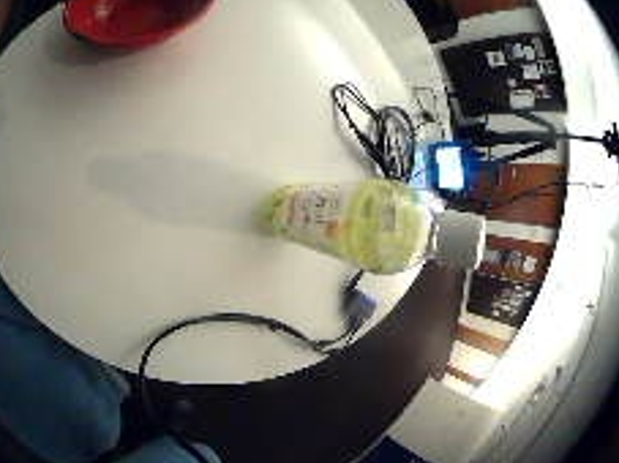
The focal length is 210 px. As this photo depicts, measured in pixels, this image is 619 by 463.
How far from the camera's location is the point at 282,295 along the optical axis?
271mm

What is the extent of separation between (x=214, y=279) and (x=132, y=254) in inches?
3.45

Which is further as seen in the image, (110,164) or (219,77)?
(219,77)

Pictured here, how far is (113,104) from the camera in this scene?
0.11m

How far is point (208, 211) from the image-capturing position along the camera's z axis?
189mm

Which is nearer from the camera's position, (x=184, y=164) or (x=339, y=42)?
(x=184, y=164)

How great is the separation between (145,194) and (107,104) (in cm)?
9.4

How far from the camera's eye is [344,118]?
303mm

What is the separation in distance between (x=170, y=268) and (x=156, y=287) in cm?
2.4

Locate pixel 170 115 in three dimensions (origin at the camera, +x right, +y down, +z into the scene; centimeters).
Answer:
(-12.8, -10.9, 14.7)

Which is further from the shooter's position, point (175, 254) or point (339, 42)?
point (339, 42)

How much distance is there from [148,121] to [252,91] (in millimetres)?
122

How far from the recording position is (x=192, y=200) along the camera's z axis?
176 mm

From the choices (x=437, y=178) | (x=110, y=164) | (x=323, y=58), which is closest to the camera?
(x=110, y=164)

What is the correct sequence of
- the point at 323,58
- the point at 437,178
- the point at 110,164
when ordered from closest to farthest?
the point at 110,164 < the point at 323,58 < the point at 437,178

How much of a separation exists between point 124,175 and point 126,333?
156 mm

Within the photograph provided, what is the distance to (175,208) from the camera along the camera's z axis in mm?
167

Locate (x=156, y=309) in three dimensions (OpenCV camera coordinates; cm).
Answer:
(-14.8, 8.1, 16.4)

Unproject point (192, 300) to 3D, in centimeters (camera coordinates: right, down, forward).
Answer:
(-12.0, 7.6, 18.9)

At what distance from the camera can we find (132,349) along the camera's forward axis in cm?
14.6

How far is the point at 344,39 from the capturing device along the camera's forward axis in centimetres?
28.2

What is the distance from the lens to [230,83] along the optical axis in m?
0.18

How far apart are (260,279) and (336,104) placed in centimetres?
28.0
